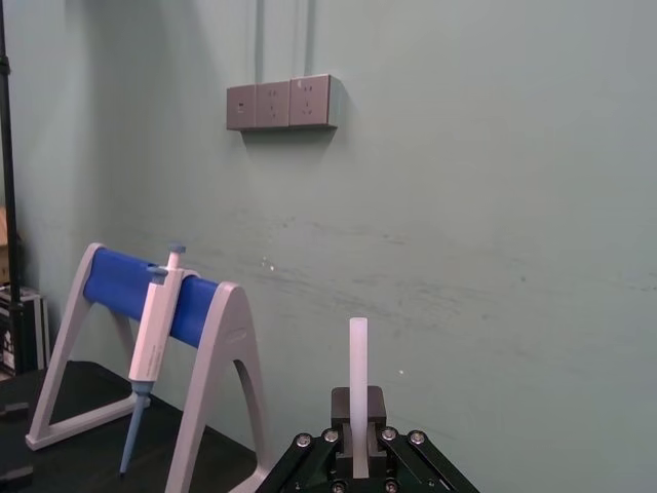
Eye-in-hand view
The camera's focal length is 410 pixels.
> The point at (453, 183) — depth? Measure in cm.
Maybe 64.0 cm.
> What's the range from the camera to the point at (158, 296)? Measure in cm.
The camera is 41.6 cm from the point at (158, 296).
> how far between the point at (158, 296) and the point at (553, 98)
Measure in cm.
56.7 cm
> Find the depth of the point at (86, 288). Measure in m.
I'd say 0.542 m.
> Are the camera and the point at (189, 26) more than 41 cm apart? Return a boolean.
True
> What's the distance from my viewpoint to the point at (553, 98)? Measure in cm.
The point at (553, 98) sits about 55.3 cm away.
